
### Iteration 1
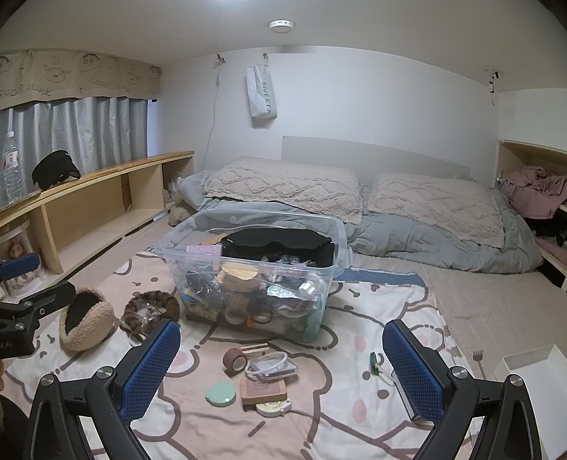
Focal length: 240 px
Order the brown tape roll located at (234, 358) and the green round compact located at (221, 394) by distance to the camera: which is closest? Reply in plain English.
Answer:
The green round compact is in front.

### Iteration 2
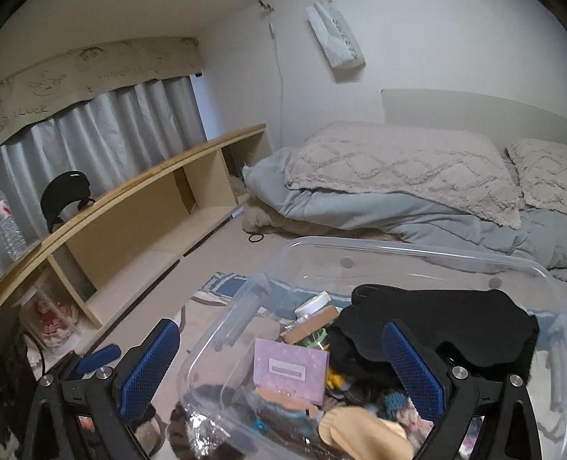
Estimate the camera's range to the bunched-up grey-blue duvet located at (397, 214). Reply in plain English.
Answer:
Close to 20.9 inches.
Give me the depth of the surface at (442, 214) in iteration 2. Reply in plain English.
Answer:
I'd say 19.0 inches.

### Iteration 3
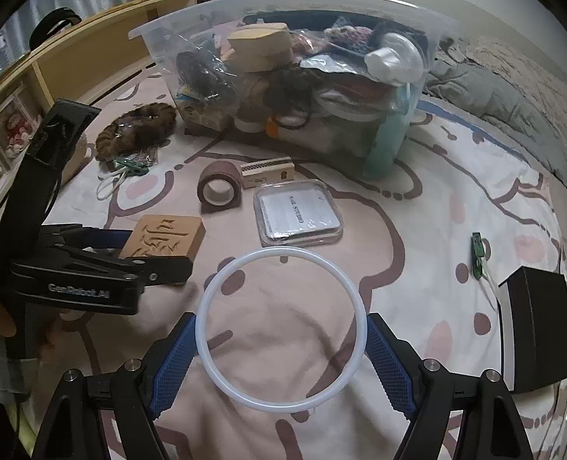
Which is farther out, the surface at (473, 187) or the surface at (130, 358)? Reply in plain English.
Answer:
The surface at (473, 187) is more distant.
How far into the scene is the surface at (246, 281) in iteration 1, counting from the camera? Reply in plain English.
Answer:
The depth is 16.8 inches.
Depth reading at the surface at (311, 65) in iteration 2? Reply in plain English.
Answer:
Its depth is about 33.0 inches.
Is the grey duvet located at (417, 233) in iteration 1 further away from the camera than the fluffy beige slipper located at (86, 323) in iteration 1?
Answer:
yes
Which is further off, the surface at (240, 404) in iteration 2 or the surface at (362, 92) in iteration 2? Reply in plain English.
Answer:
The surface at (362, 92) in iteration 2.
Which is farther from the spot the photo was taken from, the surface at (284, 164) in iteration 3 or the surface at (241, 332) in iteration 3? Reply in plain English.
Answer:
The surface at (284, 164) in iteration 3 is farther.
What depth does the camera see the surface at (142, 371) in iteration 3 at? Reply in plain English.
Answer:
I'd say 2.4 inches.
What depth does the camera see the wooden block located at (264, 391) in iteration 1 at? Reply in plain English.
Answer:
Somewhere near 12.7 inches.
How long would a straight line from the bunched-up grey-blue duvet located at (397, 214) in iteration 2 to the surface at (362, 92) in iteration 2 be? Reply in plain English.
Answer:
Estimated: 23.5 inches.
